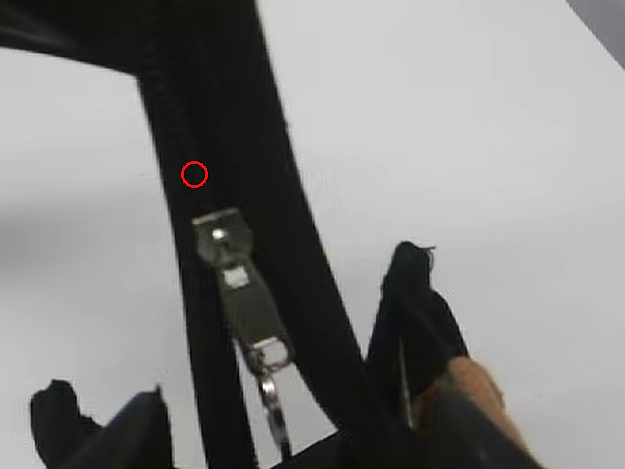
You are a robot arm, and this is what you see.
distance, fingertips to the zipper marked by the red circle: 5.2 cm
